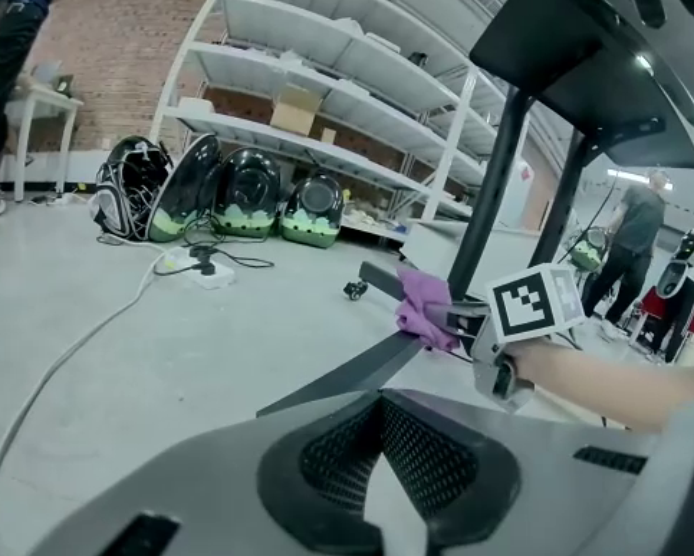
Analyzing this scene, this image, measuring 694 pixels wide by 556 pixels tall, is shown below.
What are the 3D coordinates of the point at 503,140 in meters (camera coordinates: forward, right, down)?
(0.322, 0.298, -0.280)

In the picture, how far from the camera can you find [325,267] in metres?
0.91

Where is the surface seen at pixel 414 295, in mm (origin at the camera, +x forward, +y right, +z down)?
(316, 102, 26)

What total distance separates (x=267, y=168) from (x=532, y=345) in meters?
1.10

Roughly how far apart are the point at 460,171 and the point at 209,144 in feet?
7.56

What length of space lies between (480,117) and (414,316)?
2.27m

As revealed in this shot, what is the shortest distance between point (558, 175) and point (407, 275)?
588.0 cm

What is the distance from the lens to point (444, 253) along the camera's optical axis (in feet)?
3.85

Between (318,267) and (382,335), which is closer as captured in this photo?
(382,335)

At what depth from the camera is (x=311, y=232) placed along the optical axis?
115.7 centimetres

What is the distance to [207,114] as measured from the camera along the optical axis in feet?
3.26

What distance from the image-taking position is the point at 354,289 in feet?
2.04

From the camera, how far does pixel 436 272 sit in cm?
120.7

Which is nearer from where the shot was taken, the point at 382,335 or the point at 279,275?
the point at 382,335

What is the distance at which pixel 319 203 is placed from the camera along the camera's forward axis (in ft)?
3.74

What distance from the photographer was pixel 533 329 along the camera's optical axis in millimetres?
150

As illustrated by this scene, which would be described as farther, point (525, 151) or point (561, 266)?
point (525, 151)

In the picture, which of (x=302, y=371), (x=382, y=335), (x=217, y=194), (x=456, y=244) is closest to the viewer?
(x=302, y=371)

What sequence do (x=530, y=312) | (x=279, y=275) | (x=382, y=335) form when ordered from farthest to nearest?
(x=279, y=275)
(x=382, y=335)
(x=530, y=312)

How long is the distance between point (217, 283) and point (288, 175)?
104.2 centimetres

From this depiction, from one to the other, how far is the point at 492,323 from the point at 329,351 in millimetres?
284

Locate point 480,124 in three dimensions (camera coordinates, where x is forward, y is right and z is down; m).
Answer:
(1.575, 1.205, -1.480)

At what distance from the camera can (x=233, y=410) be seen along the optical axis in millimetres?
228
